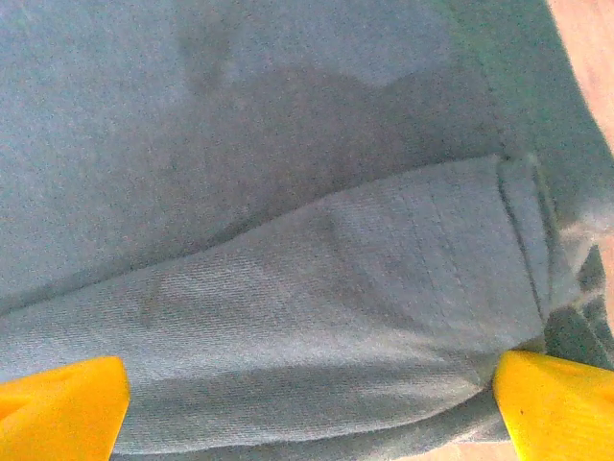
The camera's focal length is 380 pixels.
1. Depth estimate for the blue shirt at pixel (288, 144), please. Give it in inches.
3.9
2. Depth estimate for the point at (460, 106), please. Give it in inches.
3.5
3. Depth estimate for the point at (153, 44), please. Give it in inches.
4.0
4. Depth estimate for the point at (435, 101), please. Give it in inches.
3.5
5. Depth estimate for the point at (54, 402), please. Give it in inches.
2.7
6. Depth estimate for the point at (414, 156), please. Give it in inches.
3.7
